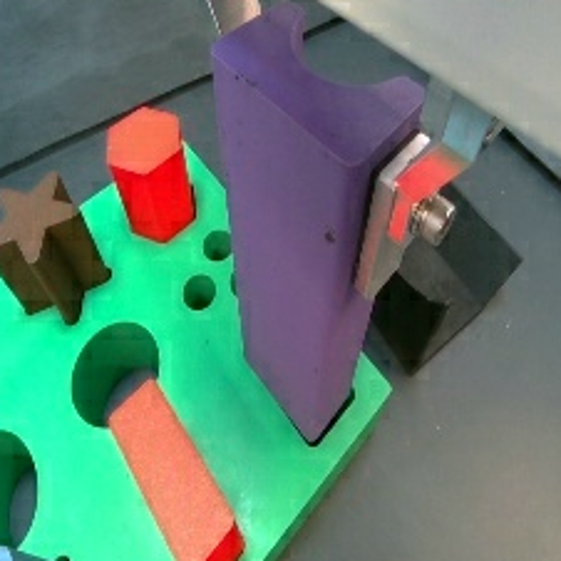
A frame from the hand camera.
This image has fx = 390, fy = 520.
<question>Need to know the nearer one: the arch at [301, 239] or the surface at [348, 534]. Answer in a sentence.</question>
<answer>Between the arch at [301, 239] and the surface at [348, 534], the one that comes first in depth is the arch at [301, 239].</answer>
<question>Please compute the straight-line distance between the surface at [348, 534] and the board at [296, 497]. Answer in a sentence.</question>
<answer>The board at [296, 497] lies at a distance from the surface at [348, 534] of about 6.1 centimetres.</answer>
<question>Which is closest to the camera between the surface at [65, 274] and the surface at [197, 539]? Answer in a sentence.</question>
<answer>From the camera's viewpoint, the closer of the surface at [65, 274] and the surface at [197, 539] is the surface at [197, 539].</answer>
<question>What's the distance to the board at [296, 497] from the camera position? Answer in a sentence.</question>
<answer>The board at [296, 497] is at a depth of 20.4 centimetres.</answer>
